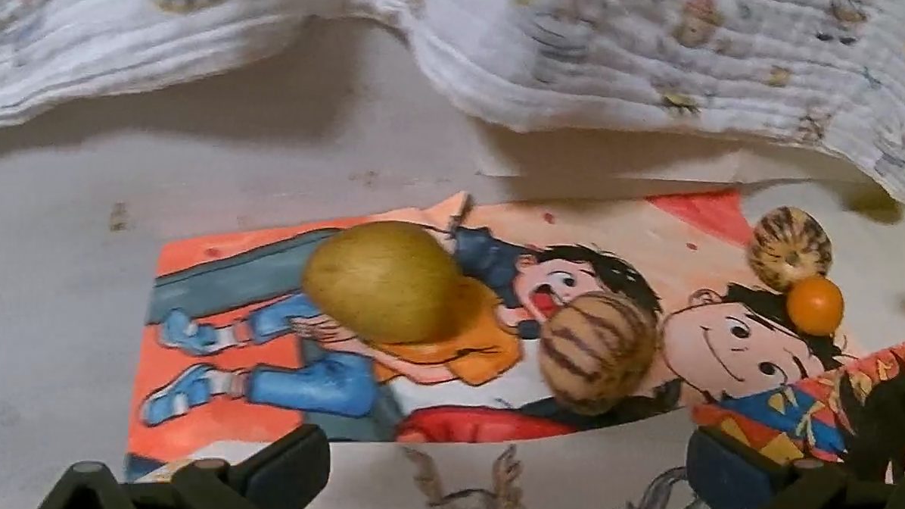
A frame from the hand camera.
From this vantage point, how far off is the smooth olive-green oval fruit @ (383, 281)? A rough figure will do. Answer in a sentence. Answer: The smooth olive-green oval fruit @ (383, 281) sits 23 centimeters from the camera.
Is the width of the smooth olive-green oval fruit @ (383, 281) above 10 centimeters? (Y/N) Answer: N.
